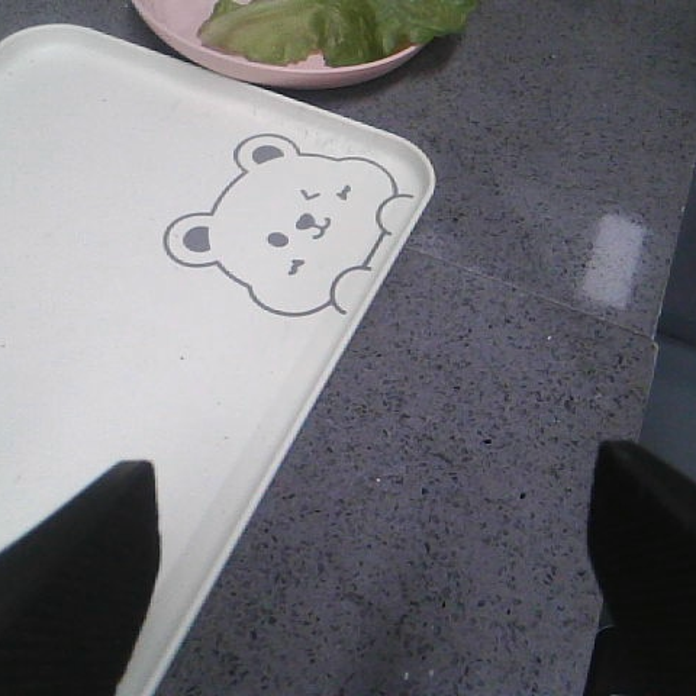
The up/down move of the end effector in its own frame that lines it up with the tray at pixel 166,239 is 2.3 cm down.
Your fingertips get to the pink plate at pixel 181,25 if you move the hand 11.0 cm left, 7.6 cm up and 38.3 cm forward.
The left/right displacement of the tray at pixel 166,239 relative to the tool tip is 9.6 cm left.
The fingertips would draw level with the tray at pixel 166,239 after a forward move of 24.3 cm.
